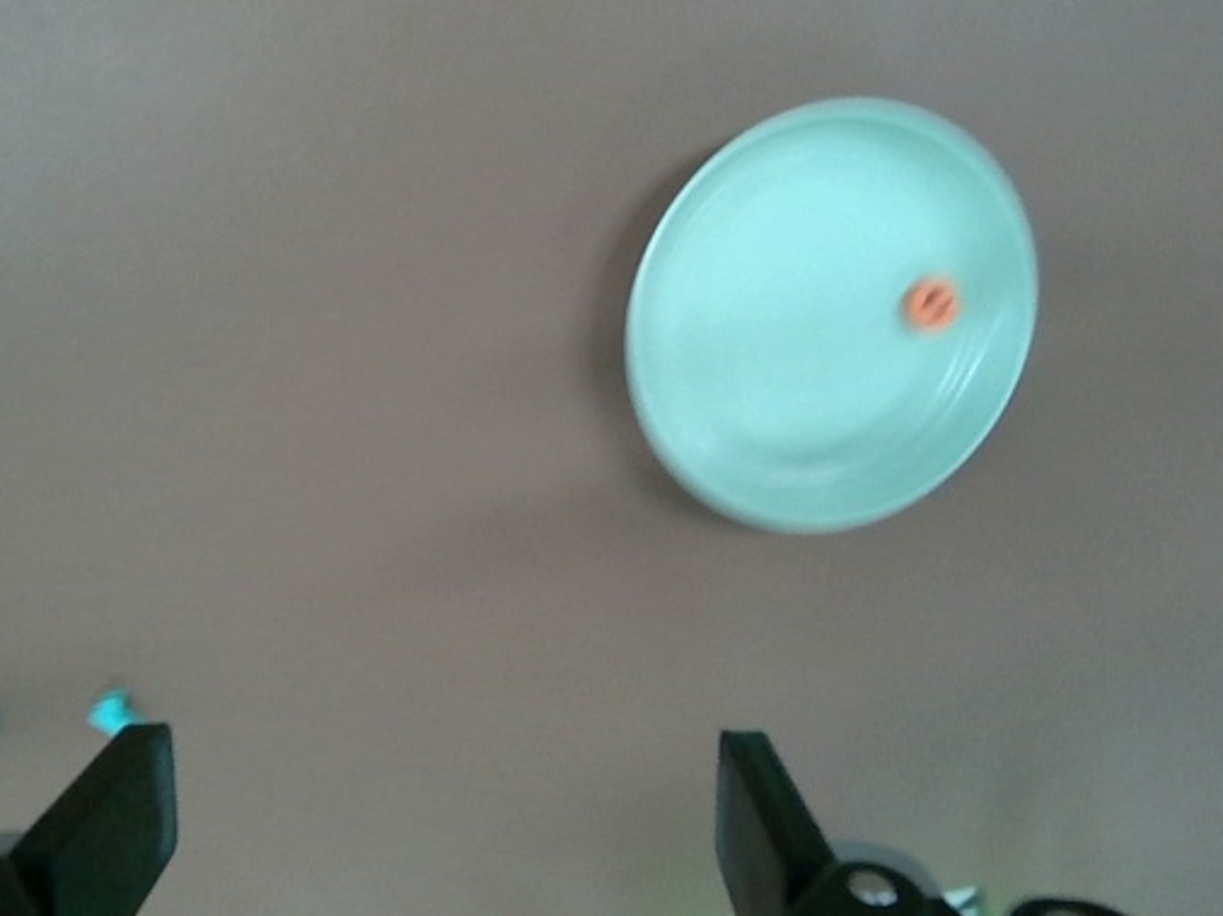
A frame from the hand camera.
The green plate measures 202mm across.
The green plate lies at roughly 458mm from the camera.
